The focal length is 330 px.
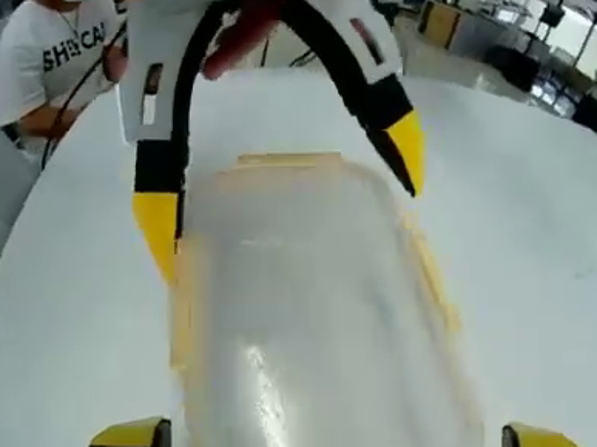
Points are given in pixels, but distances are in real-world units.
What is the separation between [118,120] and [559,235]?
0.569m

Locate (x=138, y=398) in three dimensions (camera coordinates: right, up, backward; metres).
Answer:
(-0.099, -0.098, -0.157)

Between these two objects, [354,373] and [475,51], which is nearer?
[354,373]

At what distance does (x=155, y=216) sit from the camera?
13.8 cm

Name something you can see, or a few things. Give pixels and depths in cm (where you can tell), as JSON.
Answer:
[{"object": "white shirt", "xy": [54, 57]}, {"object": "container", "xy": [317, 356], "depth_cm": 18.3}]

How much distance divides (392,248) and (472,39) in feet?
16.742

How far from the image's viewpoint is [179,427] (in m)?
0.147

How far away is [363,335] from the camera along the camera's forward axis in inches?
7.67

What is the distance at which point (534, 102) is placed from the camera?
3.255m

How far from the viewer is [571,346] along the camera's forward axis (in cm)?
19.2

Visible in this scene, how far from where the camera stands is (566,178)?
0.396 m

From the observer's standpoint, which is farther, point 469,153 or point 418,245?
point 469,153

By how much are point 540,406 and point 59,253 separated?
40.3cm

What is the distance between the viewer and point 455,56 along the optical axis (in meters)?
3.893

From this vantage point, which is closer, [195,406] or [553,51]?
[195,406]

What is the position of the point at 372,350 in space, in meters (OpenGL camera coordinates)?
(0.046, -0.078, -0.188)

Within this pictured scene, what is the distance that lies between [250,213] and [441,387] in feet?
0.627

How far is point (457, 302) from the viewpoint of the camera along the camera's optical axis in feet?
0.713
